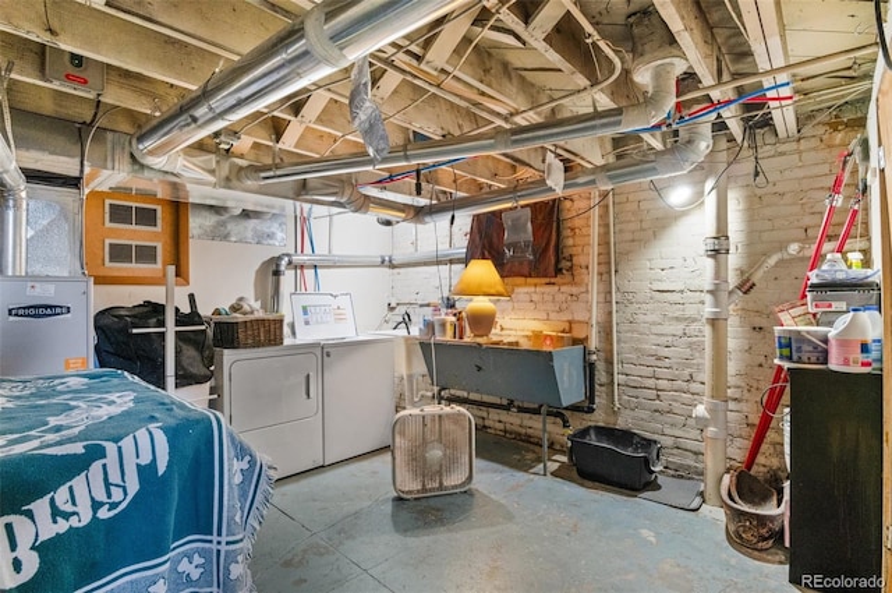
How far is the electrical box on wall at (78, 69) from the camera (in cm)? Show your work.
Opposite edges: (44, 62), (105, 79)
Physical span ≈ 28.4 cm
Span in the image = √((105 - 44)² + (79 - 62)²) = 63 px
Focal length ≈ 460 px
Distance = focal length × physical span / span in the image = 460 × 28.4 / 63 = 207.4 cm
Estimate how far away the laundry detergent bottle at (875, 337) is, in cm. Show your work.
Opposite edges: (871, 305), (880, 371)
Physical span ≈ 27.5 cm
Span in the image = √((880 - 871)² + (371 - 305)²) = 67 px
Distance = focal length × physical span / span in the image = 460 × 27.5 / 67 = 188.8 cm
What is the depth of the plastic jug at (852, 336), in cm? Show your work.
Opposite edges: (851, 308), (851, 372)
Physical span ≈ 26.9 cm
Span in the image = 372 - 308 = 64 px
Distance = focal length × physical span / span in the image = 460 × 26.9 / 64 = 193.3 cm
